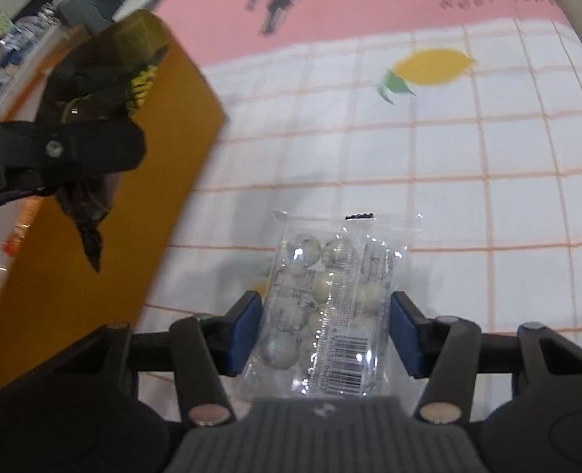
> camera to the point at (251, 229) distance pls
About 0.276 m
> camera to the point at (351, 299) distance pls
About 0.145 m
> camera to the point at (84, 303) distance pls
About 0.226 m
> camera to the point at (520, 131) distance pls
About 0.226 m
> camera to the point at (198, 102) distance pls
About 0.301 m
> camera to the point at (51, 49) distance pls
About 1.409 m
